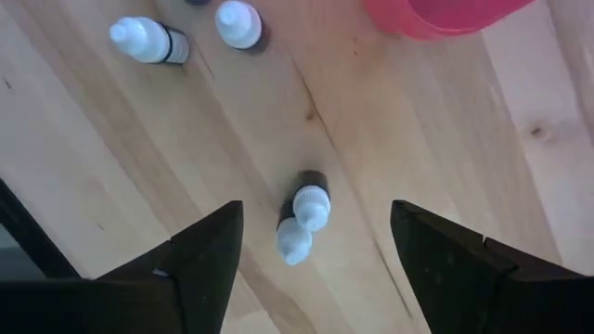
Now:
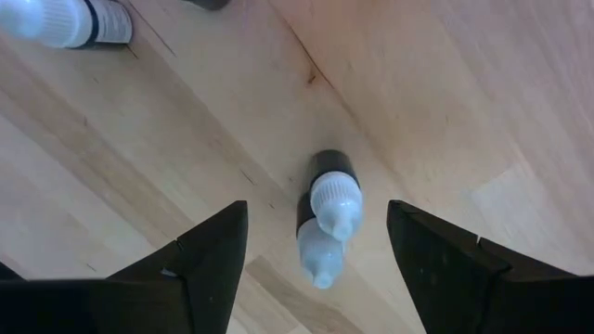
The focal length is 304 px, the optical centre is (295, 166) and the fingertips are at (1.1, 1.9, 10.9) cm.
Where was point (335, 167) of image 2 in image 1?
[316, 183]
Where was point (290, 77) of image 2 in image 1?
[294, 112]
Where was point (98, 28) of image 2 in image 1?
[171, 52]
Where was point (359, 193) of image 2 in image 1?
[329, 204]
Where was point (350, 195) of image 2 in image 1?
[323, 203]
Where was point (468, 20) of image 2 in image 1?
[422, 94]
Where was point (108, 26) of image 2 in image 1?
[176, 51]
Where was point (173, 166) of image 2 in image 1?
[191, 159]
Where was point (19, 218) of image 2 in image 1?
[55, 177]
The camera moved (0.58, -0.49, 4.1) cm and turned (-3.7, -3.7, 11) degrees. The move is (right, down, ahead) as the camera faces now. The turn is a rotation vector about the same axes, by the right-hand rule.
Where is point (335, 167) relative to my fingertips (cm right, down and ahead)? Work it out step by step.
In image 1: (316, 183)
Lens distortion: small
Corrected for the turn = (316, 183) rotated by (3.7, 3.7, -11) degrees = (337, 157)
Shift in y = 157 - 167 = -10 px
Pixels from centre = 157 - 166 = -9 px
Depth = (focal length × move down - pixels from centre × move ahead) / shift = (304 × (-0.49) - (-9) × 4.1) / (-10) = (-148.96 - (-36.9)) / (-10) = -112.06 / (-10) = 11.2 cm
Right of the camera = (x - centre x) × depth / focal length = (335 - 295) × 11.2 / 304 = 1.5 cm
Down from the camera = (y - centre y) × depth / focal length = (167 - 166) × 11.2 / 304 = 0.0 cm
Offset = (right, down, depth) - fingertips = (1.5, 0.0, 11.2) - (1.1, 1.9, 10.9) = (0.4, -1.9, 0.3) cm
Would the fingertips close on that exact spot? maybe
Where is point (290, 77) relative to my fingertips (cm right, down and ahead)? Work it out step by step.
In image 1: (294, 112)
Lens distortion: small
Corrected for the turn = (294, 112) rotated by (3.7, 3.7, -11) degrees = (301, 91)
Shift in y = 91 - 77 = 14 px
Pixels from centre = 91 - 166 = -75 px
Depth = (focal length × move down - pixels from centre × move ahead) / shift = (304 × (-0.49) - (-75) × 4.1) / 14 = (-148.96 - (-307.5)) / 14 = 158.54 / 14 = 11.3 cm
Right of the camera = (x - centre x) × depth / focal length = (290 - 295) × 11.3 / 304 = -0.2 cm
Down from the camera = (y - centre y) × depth / focal length = (77 - 166) × 11.3 / 304 = -3.3 cm
Offset = (right, down, depth) - fingertips = (-0.2, -3.3, 11.3) - (1.1, 1.9, 10.9) = (-1.3, -5.2, 0.4) cm
Would the fingertips close on that exact spot? no
